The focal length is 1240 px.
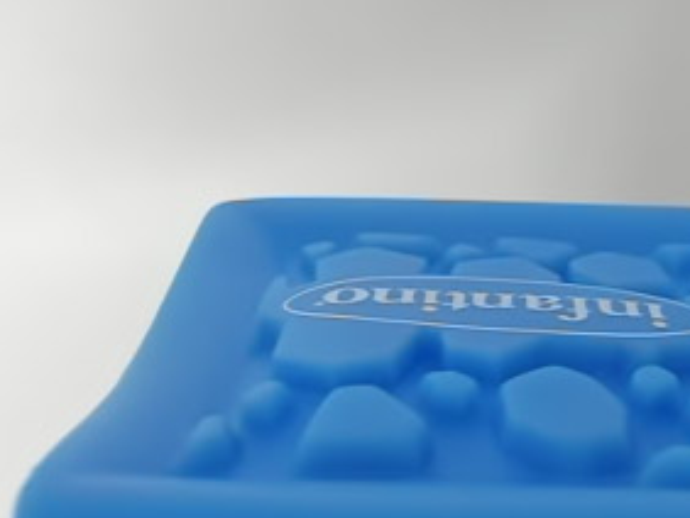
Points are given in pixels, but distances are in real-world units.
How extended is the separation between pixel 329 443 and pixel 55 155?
12.1 centimetres

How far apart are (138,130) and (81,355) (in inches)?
1.48

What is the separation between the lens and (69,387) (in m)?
0.202

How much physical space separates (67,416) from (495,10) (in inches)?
3.64

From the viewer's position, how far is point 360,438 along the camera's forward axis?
3.05 inches

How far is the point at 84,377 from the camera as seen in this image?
20.1cm

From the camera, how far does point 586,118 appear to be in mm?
175

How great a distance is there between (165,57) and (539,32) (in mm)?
54

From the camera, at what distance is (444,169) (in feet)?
0.594

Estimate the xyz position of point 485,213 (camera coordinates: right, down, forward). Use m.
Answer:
(0.013, -0.004, 0.111)

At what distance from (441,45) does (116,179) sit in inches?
2.06

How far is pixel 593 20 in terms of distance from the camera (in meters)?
0.170

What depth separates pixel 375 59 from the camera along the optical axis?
17.7 centimetres

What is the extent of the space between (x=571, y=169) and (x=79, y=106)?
72mm

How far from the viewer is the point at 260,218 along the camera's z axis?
0.362ft

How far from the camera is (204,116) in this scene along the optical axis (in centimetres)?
18.3

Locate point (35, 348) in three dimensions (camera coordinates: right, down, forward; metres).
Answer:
(-0.047, 0.013, 0.200)

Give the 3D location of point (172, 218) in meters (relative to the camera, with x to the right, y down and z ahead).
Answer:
(-0.025, -0.006, 0.189)
